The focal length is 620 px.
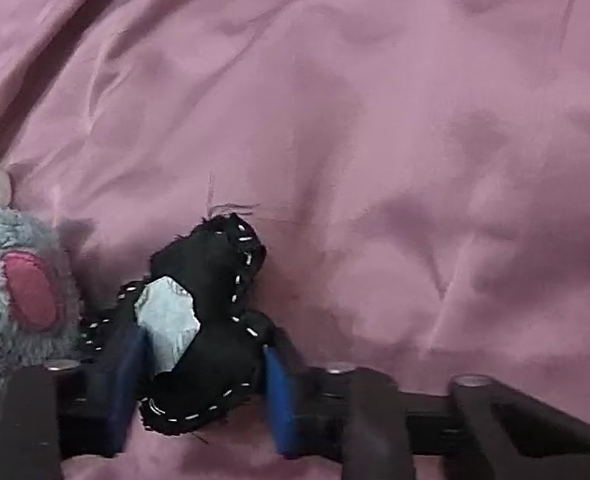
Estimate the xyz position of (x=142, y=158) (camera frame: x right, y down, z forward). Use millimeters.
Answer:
(-50, -27, 199)

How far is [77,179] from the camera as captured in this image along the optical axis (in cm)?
21.0

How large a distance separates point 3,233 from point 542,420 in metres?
0.15

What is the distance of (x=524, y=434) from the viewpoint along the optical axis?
8.4 cm

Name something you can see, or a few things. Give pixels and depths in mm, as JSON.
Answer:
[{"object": "black pouch", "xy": [204, 341], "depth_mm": 127}]

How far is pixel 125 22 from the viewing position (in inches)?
8.49

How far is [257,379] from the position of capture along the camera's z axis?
127mm

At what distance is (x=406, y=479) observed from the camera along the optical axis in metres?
0.07

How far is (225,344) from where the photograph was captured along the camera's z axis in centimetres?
12.7

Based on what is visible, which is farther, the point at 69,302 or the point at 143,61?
the point at 143,61

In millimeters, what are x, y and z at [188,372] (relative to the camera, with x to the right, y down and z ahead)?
(-22, 28, 127)

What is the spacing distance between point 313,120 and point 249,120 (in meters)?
0.02

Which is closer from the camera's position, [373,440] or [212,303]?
[373,440]

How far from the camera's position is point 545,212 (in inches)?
5.42

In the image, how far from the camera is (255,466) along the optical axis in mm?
161

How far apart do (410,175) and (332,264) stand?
3.1 centimetres

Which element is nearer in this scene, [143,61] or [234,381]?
[234,381]

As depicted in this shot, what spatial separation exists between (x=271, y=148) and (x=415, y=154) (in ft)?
0.14
